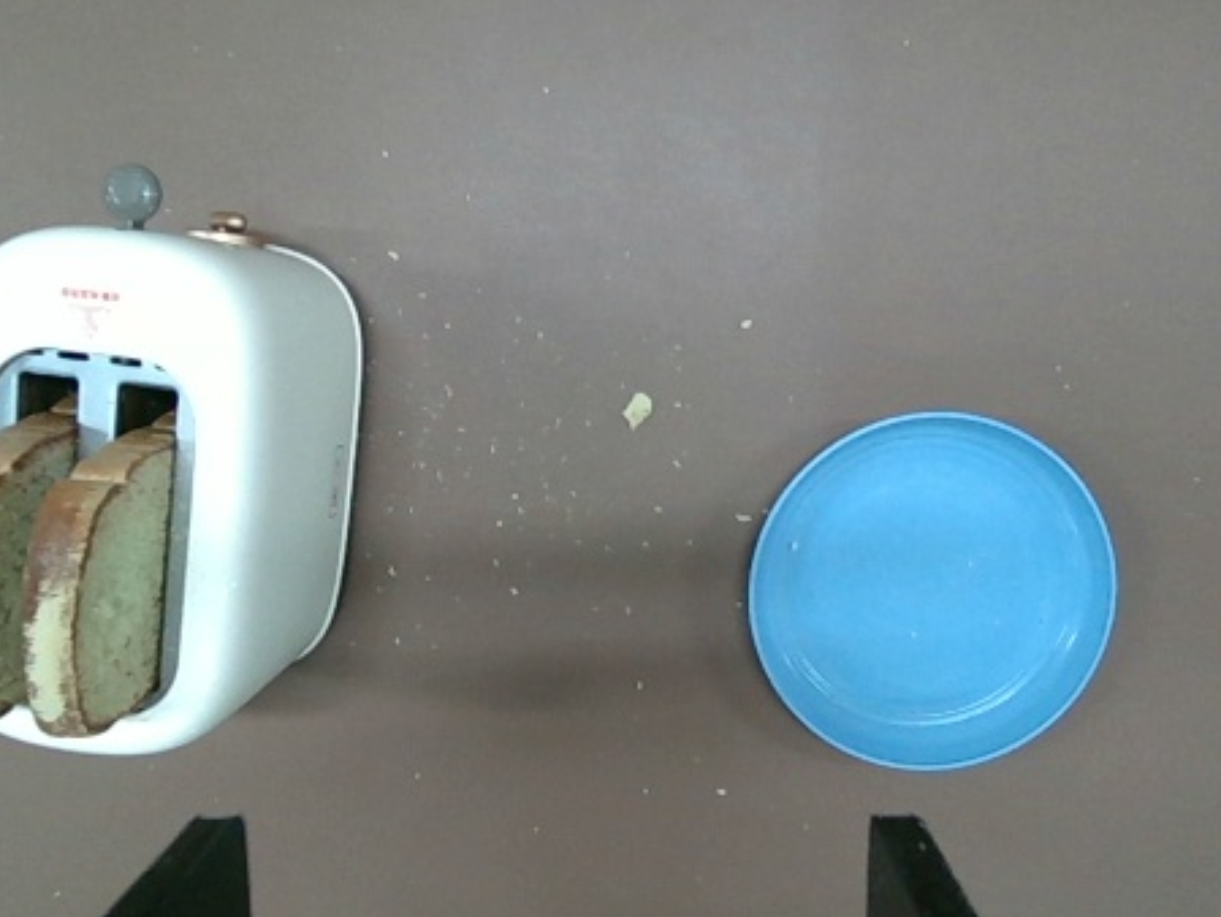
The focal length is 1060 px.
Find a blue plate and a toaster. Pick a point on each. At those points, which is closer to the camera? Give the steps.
Blue plate: at (934, 584), depth ≈ 58.2 cm
Toaster: at (223, 332), depth ≈ 42.0 cm
Compare the depths: 42.0 < 58.2
Closer to the camera: toaster
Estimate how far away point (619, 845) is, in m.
0.61
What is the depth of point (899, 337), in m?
0.57
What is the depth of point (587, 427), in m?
0.58
